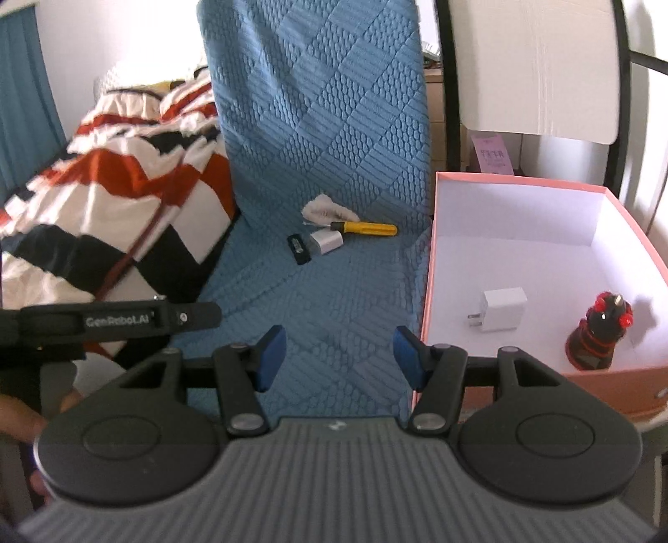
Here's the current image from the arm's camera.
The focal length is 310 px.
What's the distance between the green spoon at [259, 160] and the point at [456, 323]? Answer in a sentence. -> I can't see the green spoon here.
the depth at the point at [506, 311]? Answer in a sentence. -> Looking through the camera, the point at [506, 311] is about 12.3 in away.
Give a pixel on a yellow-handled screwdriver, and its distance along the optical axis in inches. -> [365, 228], 20.4 in
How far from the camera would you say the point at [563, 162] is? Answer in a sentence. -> In camera coordinates, the point at [563, 162] has a depth of 31.0 in.
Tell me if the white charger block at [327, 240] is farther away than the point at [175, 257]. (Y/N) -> Y
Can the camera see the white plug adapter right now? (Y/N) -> Y
